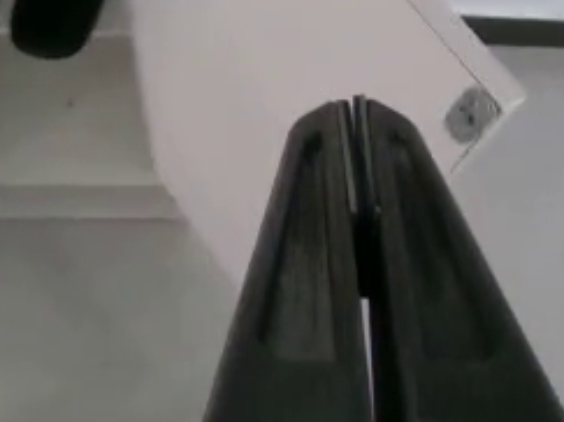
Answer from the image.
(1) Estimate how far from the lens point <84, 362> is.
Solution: about 962 mm
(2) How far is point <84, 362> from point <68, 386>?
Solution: about 33 mm
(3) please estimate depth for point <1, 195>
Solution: about 974 mm
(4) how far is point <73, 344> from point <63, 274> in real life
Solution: about 88 mm
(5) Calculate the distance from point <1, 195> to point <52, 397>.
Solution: about 261 mm
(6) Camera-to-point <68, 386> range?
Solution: about 955 mm
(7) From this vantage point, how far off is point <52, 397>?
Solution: about 951 mm
